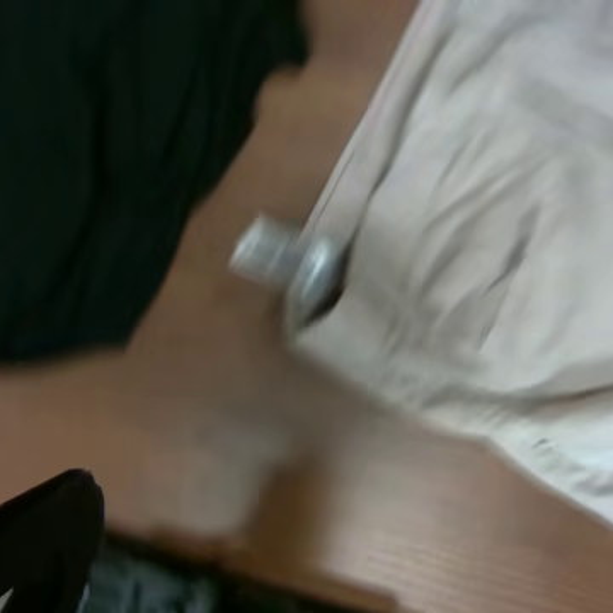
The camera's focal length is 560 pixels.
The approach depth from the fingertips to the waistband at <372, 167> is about 31.3cm.
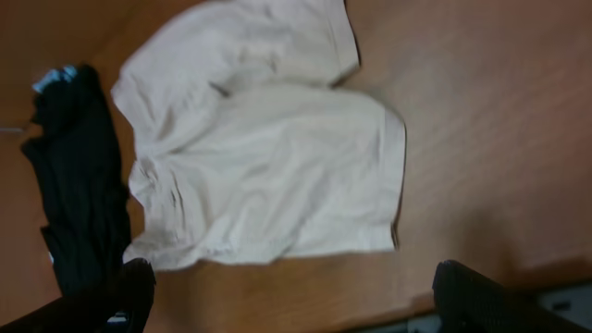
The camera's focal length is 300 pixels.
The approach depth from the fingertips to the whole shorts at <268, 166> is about 36.8cm.
